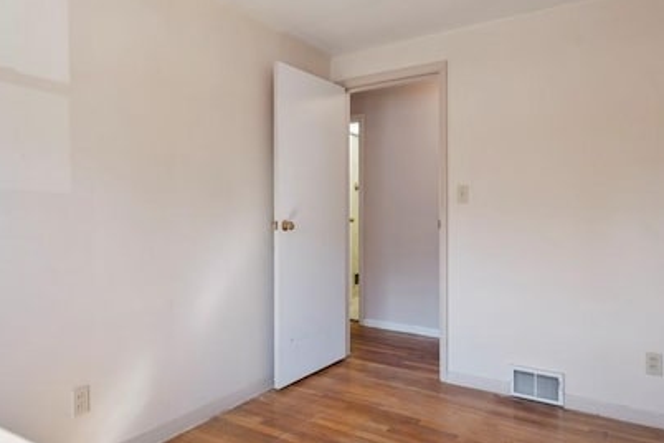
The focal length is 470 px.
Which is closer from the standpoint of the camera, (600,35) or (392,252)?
(600,35)

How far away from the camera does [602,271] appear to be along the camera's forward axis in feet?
8.51

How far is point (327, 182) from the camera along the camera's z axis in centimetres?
328

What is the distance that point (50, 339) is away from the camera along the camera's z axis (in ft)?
5.87

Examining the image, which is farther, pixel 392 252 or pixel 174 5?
pixel 392 252

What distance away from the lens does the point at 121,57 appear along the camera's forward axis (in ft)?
6.68

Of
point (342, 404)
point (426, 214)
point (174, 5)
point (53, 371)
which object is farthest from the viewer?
point (426, 214)

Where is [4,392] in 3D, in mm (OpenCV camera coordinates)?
(-1177, 612, 1650)

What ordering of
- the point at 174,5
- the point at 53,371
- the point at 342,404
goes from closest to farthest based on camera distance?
the point at 53,371
the point at 174,5
the point at 342,404

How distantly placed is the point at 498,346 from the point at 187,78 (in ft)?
7.74

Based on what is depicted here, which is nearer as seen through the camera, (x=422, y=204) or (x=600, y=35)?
(x=600, y=35)

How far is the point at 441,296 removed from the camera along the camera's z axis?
311cm

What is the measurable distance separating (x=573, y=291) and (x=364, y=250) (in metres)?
2.21

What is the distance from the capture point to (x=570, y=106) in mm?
2667

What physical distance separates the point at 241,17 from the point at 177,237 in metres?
1.34

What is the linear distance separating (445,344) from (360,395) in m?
0.66

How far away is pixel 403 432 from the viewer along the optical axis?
7.76ft

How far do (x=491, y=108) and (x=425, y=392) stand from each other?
1.78 metres

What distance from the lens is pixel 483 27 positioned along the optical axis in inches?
115

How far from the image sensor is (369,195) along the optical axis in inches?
183

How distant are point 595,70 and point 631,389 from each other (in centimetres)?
170

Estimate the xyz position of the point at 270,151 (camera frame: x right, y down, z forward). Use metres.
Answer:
(-0.39, -0.44, 2.93)

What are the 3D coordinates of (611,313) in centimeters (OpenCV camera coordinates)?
(149, 49, 257)
